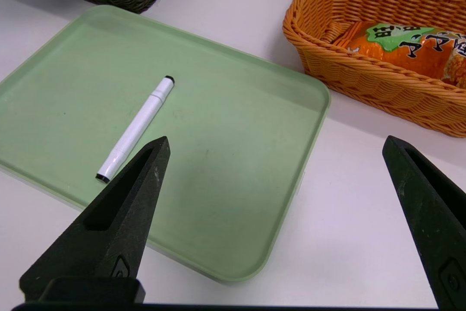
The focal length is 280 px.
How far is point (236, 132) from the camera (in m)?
0.336
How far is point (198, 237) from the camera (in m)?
0.279
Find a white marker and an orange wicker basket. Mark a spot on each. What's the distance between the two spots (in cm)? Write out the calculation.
White marker: at (121, 150), depth ~ 30.4 cm
Orange wicker basket: at (451, 110), depth ~ 29.6 cm
Gap in the image plane ~ 35.7 cm
Depth gap = 30.4 - 29.6 = 0.8 cm
Straight-line distance = sqrt(gap in the image plane**2 + depth gap**2) = sqrt(35.7**2 + 0.8**2) = 35.7 cm
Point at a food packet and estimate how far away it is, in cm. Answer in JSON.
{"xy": [439, 53], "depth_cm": 30.7}
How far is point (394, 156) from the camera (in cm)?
10.7
